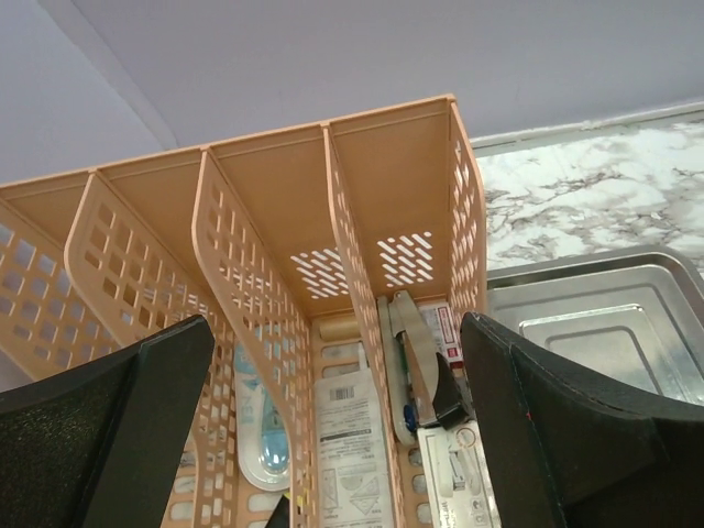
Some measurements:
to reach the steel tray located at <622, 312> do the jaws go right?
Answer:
yep
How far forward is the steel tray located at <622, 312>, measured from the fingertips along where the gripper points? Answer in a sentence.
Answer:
The gripper's remaining advance to be level with the steel tray located at <622, 312> is 171 mm.
